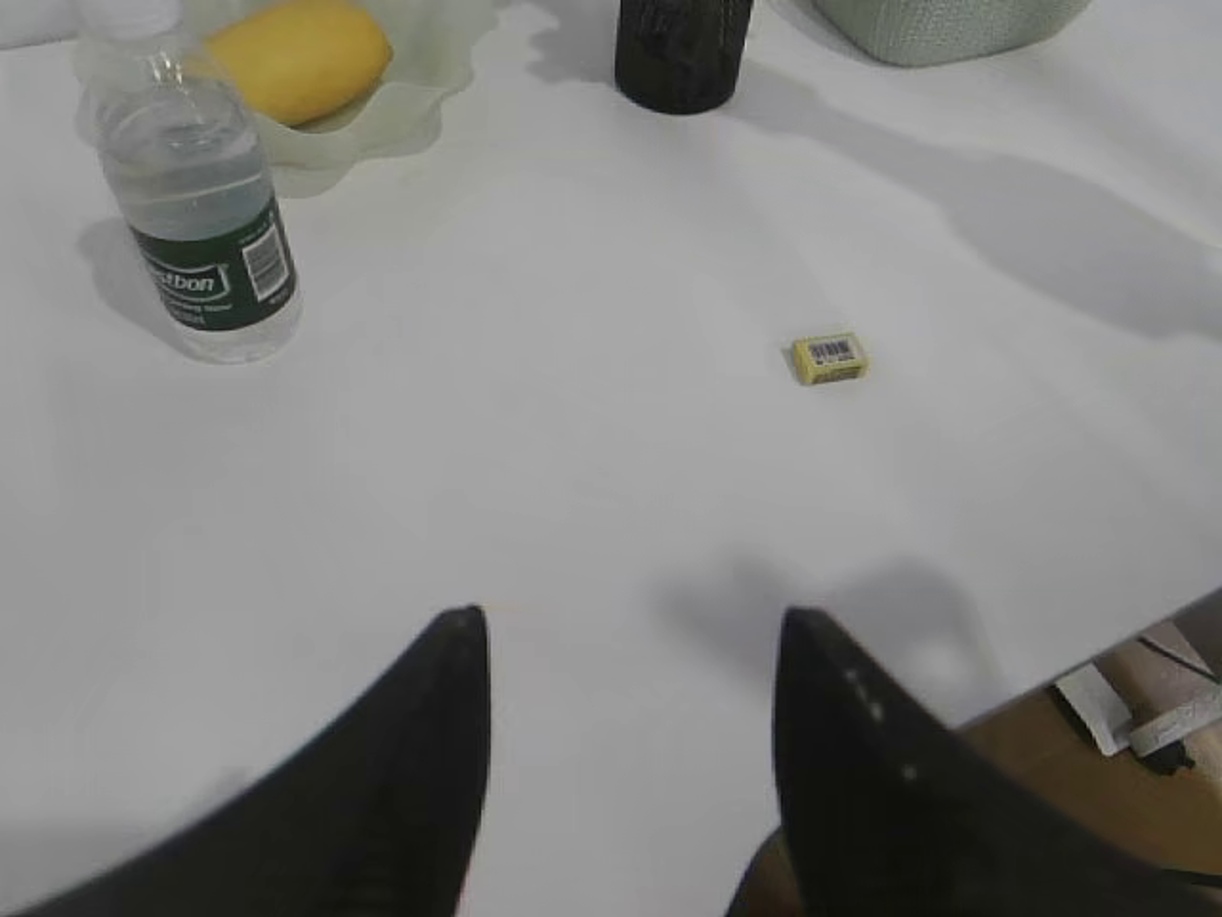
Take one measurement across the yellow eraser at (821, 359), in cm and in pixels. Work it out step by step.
Actual size ≈ 3.4 cm
Opposite edges: (795, 363), (865, 355)
Size in the image = √((865 - 795)² + (363 - 355)²) = 70 px
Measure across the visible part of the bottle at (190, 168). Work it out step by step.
Actual size ≈ 5.7 cm
Opposite edges: (118, 203), (256, 138)
Size in the image = √((256 - 118)² + (203 - 138)²) = 153 px
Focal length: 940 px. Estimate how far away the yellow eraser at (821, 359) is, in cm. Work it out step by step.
Distance from the camera = focal length · actual size / size in the image = 940 · 3.4 / 70 = 45.7 cm
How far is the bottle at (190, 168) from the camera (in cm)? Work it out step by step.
Distance from the camera = focal length · actual size / size in the image = 940 · 5.7 / 153 = 35.0 cm
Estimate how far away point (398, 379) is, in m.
0.430
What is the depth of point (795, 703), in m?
0.108
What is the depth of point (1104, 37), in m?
0.665
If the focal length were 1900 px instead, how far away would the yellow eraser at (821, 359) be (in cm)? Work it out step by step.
Distance from the camera = focal length · actual size / size in the image = 1900 · 3.4 / 70 = 92.3 cm
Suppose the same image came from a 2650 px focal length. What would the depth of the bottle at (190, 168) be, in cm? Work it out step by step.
Distance from the camera = focal length · actual size / size in the image = 2650 · 5.7 / 153 = 98.7 cm
